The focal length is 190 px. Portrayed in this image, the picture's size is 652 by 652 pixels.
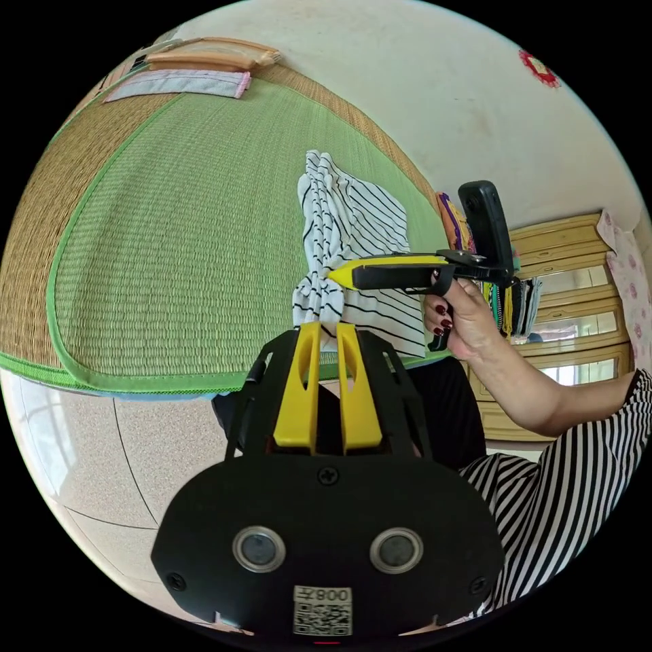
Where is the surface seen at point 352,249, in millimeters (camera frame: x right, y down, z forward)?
(51, -169, 372)

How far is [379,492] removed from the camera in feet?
0.140

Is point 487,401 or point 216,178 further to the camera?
point 487,401

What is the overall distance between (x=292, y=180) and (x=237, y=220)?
18.6 cm

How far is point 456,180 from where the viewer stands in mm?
1086

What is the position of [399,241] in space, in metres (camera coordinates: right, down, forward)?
(0.232, -0.293, 0.558)

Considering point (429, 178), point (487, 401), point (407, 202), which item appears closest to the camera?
point (407, 202)

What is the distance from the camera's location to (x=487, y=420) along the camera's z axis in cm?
176.5

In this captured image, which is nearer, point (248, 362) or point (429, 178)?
point (248, 362)

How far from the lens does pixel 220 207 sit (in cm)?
24.1

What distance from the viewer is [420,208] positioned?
0.877 meters

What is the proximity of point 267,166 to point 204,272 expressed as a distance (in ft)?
0.921

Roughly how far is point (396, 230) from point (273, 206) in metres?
0.421

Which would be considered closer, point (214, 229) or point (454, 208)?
point (214, 229)

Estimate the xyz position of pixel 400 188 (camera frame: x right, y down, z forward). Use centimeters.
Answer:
(35.0, -68.7, 73.0)

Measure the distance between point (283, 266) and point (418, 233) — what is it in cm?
75.5

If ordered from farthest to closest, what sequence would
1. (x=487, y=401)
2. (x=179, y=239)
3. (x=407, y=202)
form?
1. (x=487, y=401)
2. (x=407, y=202)
3. (x=179, y=239)

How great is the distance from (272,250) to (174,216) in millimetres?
170

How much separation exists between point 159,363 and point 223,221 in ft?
0.737

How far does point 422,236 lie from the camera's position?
78.3 centimetres

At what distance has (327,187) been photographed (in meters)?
0.355

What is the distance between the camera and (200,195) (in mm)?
218

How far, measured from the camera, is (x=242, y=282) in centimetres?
25.6
